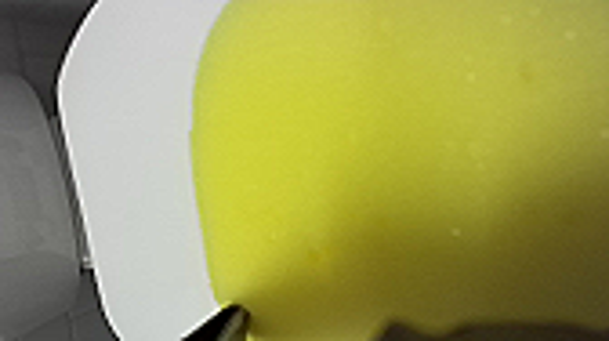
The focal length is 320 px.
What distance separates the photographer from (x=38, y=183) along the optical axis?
1.250ft

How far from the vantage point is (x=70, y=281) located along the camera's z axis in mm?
431

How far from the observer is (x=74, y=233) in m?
0.416

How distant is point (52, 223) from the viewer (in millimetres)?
395

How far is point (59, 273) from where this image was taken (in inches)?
16.31

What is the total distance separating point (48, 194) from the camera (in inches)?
15.38

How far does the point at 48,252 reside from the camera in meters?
0.396

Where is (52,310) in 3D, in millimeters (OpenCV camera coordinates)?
(-336, 189, 434)

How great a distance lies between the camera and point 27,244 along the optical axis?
0.375 meters

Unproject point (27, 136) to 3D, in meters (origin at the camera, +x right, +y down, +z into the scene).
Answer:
(-0.322, -0.045, 0.377)

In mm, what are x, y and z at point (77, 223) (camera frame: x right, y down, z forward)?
(-289, 66, 418)

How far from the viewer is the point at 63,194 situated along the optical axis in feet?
1.329
